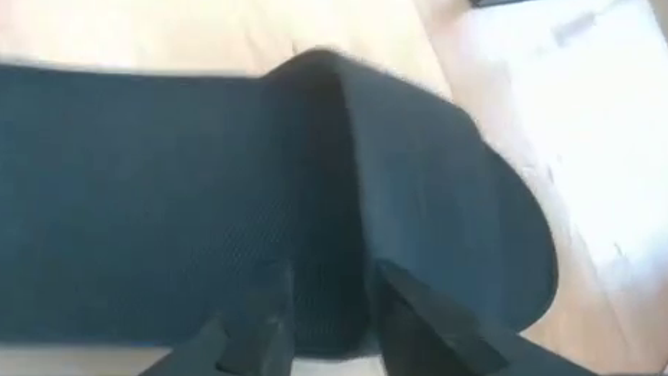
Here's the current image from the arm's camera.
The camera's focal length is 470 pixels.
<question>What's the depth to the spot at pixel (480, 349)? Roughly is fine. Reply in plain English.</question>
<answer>I'd say 67 millimetres.</answer>
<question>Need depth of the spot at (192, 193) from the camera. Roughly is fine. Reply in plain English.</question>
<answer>136 millimetres from the camera.</answer>
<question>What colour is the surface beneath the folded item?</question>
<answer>It is a light tan colour.</answer>
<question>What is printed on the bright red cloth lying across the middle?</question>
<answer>The cloth-like item is dark, not red.</answer>
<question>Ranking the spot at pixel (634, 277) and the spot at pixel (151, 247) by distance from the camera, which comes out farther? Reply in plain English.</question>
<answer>The spot at pixel (634, 277) is further away.</answer>
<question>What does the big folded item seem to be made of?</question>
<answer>Woven fabric or a similar flexible material</answer>
